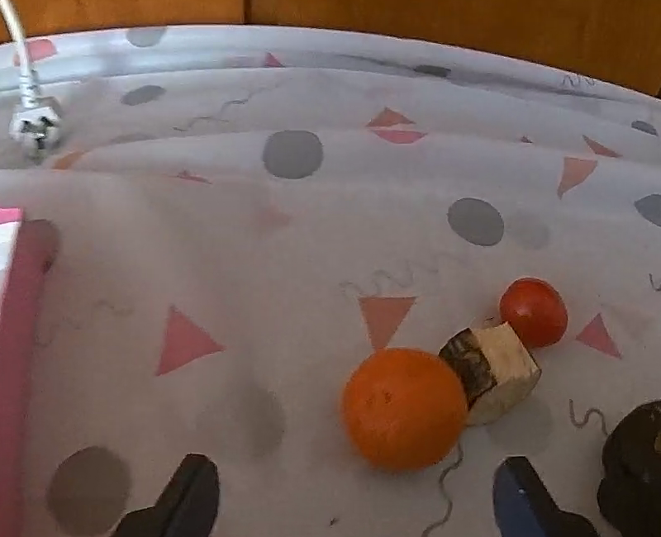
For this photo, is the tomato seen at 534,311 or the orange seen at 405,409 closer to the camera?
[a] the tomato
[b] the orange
[b]
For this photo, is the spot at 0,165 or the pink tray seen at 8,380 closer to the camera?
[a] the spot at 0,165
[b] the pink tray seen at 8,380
[b]
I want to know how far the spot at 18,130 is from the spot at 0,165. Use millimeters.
24 mm
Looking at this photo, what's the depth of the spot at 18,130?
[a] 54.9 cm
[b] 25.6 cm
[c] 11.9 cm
[b]
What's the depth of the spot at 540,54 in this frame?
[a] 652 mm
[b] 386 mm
[b]
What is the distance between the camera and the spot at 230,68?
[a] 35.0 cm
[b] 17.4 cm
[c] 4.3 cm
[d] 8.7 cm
[a]
